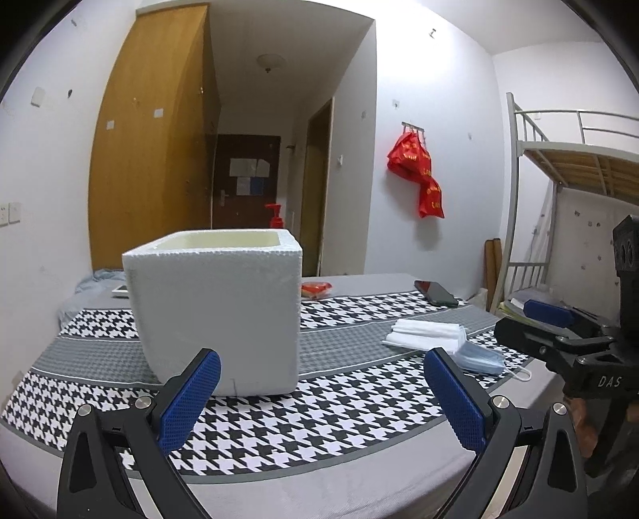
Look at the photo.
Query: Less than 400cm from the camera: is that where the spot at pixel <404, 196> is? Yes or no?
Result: Yes.
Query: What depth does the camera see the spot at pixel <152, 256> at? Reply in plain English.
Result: Close to 17.9cm.
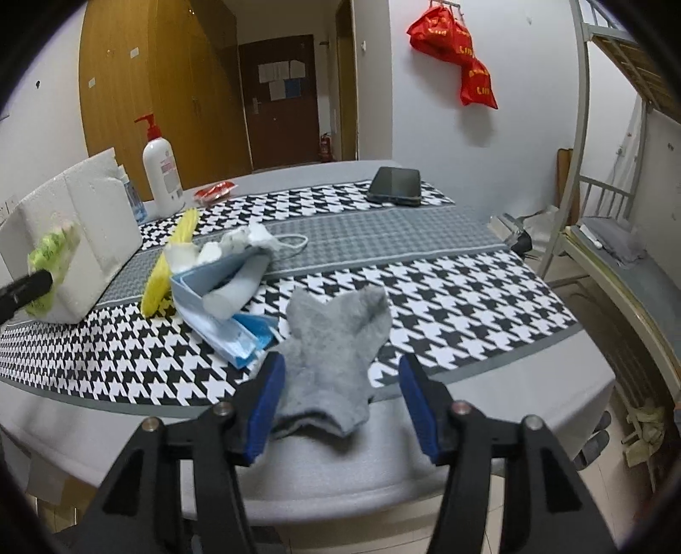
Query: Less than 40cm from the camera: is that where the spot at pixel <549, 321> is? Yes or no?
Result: Yes.
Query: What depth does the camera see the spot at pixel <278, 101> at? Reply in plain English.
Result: Close to 290.1cm.
